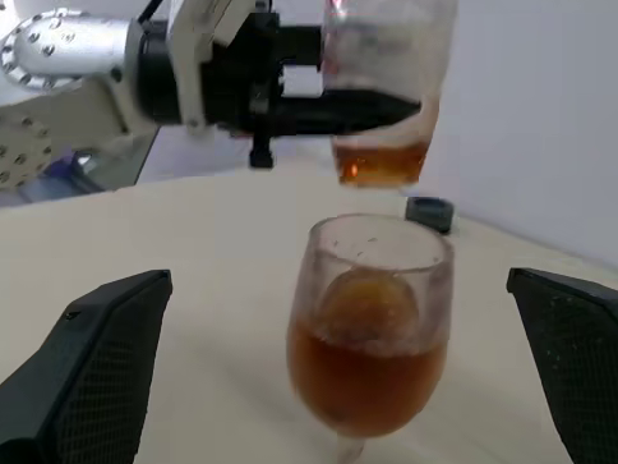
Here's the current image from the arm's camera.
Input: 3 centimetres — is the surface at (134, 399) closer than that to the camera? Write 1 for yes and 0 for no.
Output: 0
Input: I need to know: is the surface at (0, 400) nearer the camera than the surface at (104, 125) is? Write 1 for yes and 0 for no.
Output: 1
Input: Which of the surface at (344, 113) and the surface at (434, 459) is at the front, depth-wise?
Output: the surface at (344, 113)
